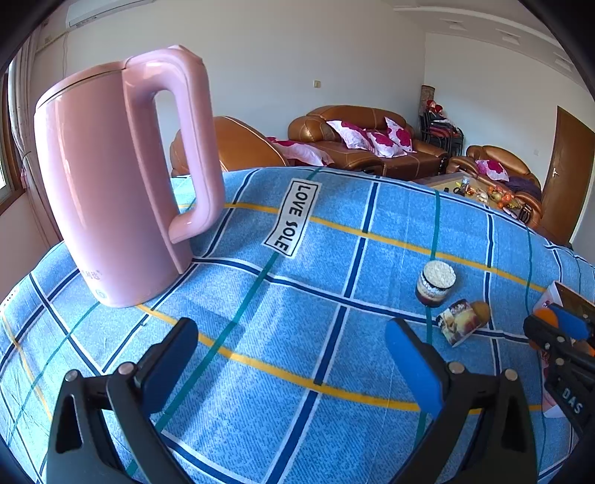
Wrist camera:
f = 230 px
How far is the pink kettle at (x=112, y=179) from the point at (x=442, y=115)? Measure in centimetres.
436.7

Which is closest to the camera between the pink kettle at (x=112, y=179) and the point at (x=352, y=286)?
pink kettle at (x=112, y=179)

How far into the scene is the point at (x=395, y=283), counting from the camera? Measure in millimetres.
200

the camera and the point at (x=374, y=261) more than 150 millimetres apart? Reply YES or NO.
YES

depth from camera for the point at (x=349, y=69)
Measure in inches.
80.3

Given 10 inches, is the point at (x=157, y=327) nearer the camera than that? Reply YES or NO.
YES

